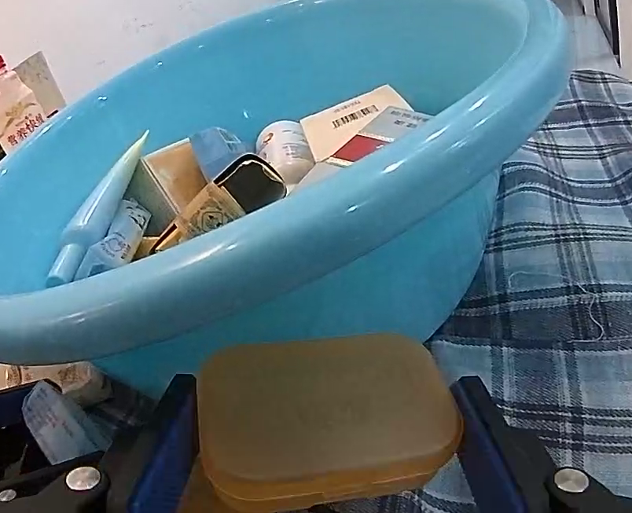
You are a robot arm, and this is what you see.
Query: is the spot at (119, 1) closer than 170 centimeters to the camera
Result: Yes.
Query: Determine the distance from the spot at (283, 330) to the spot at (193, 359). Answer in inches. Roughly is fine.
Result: 1 inch.
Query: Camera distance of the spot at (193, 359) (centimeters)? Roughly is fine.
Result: 14 centimeters.
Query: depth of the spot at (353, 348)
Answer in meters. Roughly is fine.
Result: 0.12 meters.
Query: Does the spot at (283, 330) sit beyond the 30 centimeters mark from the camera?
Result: No.
